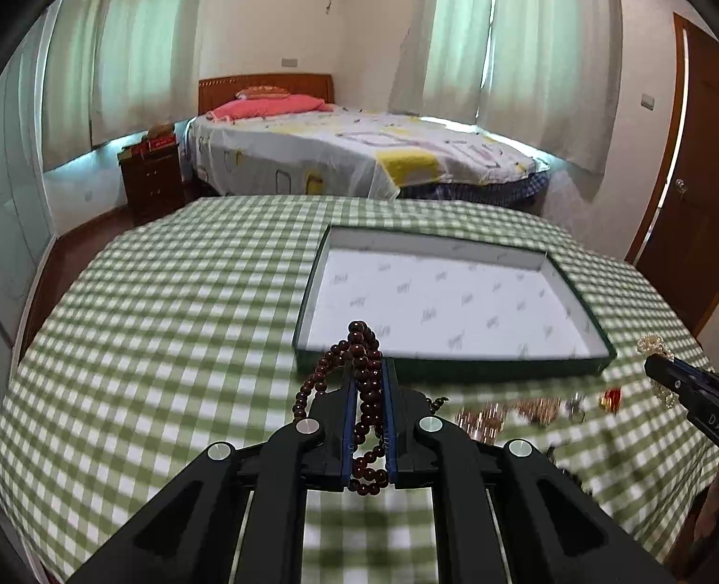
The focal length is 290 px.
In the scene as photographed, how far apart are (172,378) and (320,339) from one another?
0.481ft

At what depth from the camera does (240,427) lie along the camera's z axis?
0.621ft

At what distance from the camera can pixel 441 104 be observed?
5.471 ft

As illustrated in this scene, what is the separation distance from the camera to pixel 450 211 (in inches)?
22.77

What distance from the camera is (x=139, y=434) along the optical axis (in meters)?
0.164

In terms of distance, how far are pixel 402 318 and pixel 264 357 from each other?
0.143 m

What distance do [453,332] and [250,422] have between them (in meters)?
0.208

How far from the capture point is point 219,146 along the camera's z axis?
1.259 meters

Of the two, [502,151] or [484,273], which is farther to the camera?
[502,151]

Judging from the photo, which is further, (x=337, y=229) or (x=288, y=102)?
(x=288, y=102)

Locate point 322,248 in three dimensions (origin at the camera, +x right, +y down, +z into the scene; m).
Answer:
(-0.044, -0.051, 0.336)

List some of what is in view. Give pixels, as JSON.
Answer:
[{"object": "dark red bead strand", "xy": [366, 388]}]

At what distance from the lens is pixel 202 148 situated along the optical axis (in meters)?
1.479

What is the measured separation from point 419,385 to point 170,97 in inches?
98.34

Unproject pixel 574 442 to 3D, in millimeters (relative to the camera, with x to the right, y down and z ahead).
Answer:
(191, 134, 179)

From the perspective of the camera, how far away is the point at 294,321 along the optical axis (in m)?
0.284

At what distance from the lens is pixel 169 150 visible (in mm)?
1517
